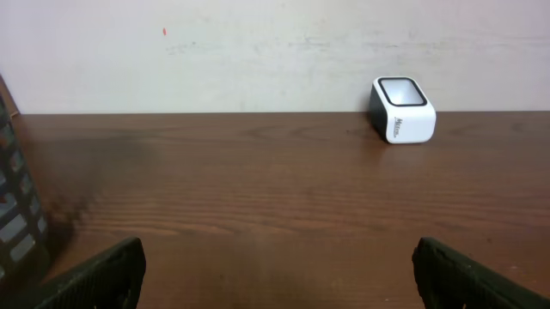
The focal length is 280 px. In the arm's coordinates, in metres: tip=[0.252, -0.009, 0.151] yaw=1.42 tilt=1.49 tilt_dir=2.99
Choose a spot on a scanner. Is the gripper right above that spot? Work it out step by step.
Scanner: pixel (402, 109)
Spot straight below the gripper: below the image
Gap right in the image ≈ 0.213 m
Gap up in the image ≈ 0.375 m
Image right, in the arm's axes = (cos(yaw), sin(yaw)) = (cos(1.42), sin(1.42)) = (0.150, 0.989)
Image up, in the arm's axes = (-sin(yaw), cos(yaw)) = (-0.989, 0.150)
Move = gap right × image right + gap up × image up = 0.213 × (0.150, 0.989) + 0.375 × (-0.989, 0.150) = (-0.339, 0.267) m
Target = tip + move = (0.252, -0.009) + (-0.339, 0.267) = (-0.087, 0.258) m
Length of the move = √((-0.339)² + 0.267²) = 0.432 m
Lined up (within 0.02 m)? 0.432 ≥ 0.02, so no
